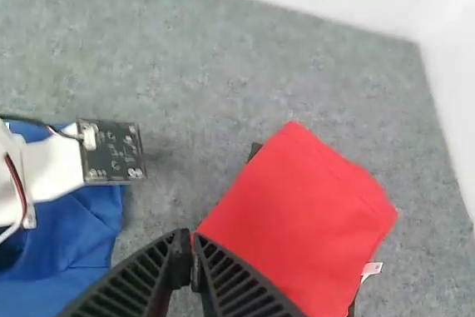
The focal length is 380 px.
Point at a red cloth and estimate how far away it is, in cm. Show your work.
Pixel: (304, 214)
Edges: (242, 169), (363, 267)
Size in pixels = sqrt((363 - 242)^2 + (267 - 169)^2) = 156 px
Actual size ≈ 13.6 cm
Distance from the camera = focal length * actual size / size in pixels = 380 * 13.6 / 156 = 33.1 cm
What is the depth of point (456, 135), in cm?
51.0
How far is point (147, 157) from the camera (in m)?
0.376
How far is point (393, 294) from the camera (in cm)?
39.8
